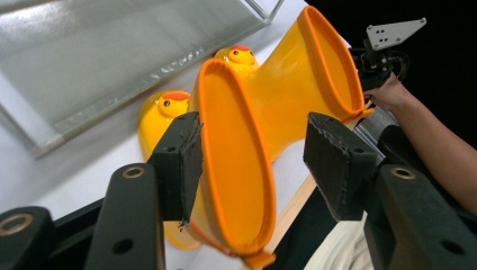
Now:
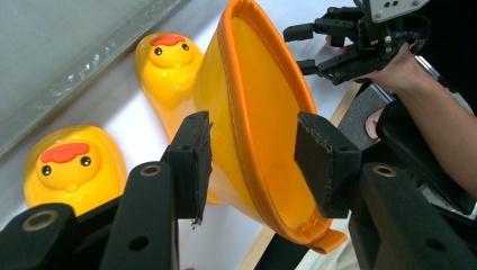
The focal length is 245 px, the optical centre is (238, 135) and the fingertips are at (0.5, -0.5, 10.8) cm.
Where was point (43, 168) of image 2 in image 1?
[165, 101]
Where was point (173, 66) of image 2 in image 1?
[243, 62]
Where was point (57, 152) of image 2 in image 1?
[175, 95]
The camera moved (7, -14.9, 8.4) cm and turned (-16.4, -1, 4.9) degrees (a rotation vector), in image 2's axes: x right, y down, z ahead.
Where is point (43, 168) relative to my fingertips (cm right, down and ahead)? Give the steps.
Match in image 1: (165, 101)
Lens distortion: small
With the camera's turn undone = (165, 101) rotated by (16.4, 1, -4.9) degrees = (158, 32)
Shift in y = 32 - 168 = -136 px
Pixels from centre = 32 - 135 = -103 px
Depth = (focal length · move down - pixels from centre · move ahead) / shift = (245 · (-14.9) - (-103) · 8.4) / (-136) = (-3650.5 - (-865.2)) / (-136) = -2785.3 / (-136) = 20.5 cm
Right of the camera ≈ -16.6 cm
Down from the camera ≈ 2.8 cm
Offset = (right, down, depth) - fingertips = (-16.6, 2.8, 20.5) - (0.5, -0.5, 10.8) = (-17.1, 3.3, 9.7) cm
If I closed now, would that point be between the fingertips? no
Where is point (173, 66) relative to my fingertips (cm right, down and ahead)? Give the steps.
Match in image 1: (243, 62)
Lens distortion: small
With the camera's turn undone = (243, 62) rotated by (16.4, 1, -4.9) degrees = (238, -24)
Shift in y = -24 - 66 = -90 px
Pixels from centre = -24 - 135 = -159 px
Depth = (focal length · move down - pixels from centre · move ahead) / shift = (245 · (-14.9) - (-159) · 8.4) / (-90) = (-3650.5 - (-1335.6)) / (-90) = -2314.9 / (-90) = 25.7 cm
Right of the camera = (x - centre x) · depth / focal length = (173 - 238) · 25.7 / 245 = -6.8 cm
Down from the camera = (y - centre y) · depth / focal length = (66 - 135) · 25.7 / 245 = -7.2 cm
Offset = (right, down, depth) - fingertips = (-6.8, -7.2, 25.7) - (0.5, -0.5, 10.8) = (-7.3, -6.7, 14.9) cm
If I closed now, would that point be between the fingertips? no
